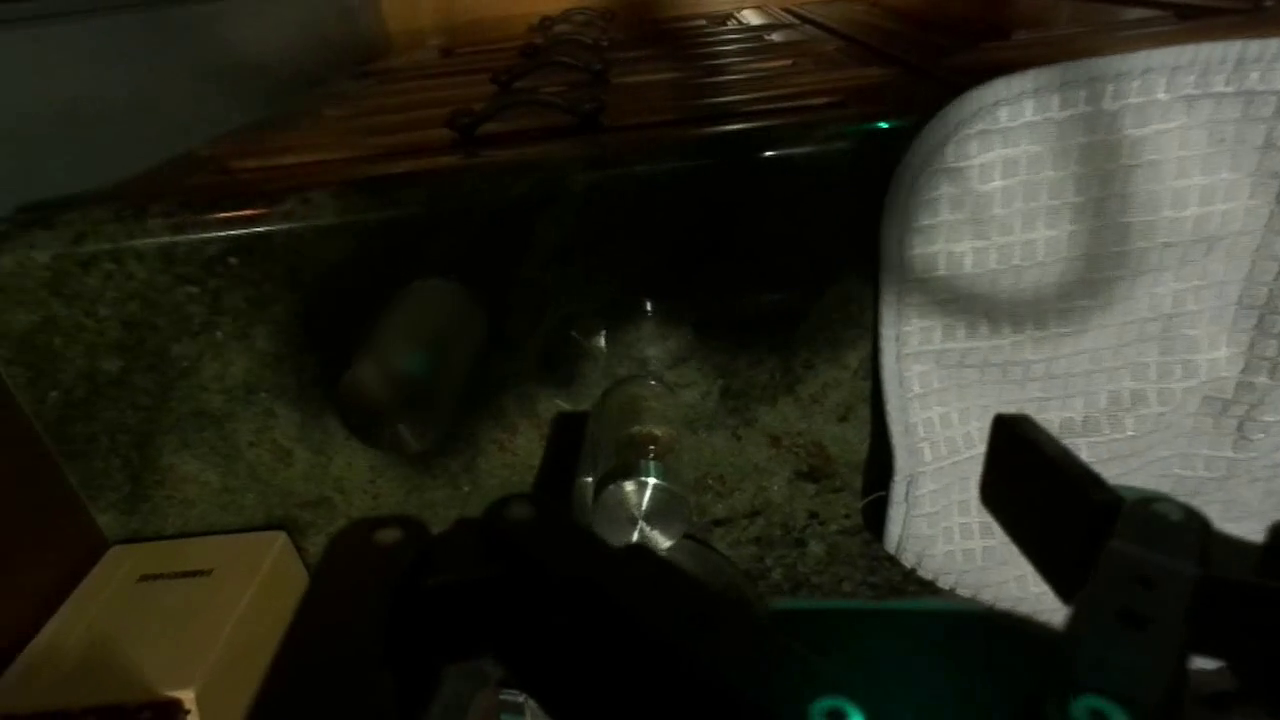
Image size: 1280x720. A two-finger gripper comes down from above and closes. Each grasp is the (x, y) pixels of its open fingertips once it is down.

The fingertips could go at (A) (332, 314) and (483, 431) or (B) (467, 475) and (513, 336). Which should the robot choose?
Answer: A

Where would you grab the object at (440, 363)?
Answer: [[337, 336], [482, 413]]

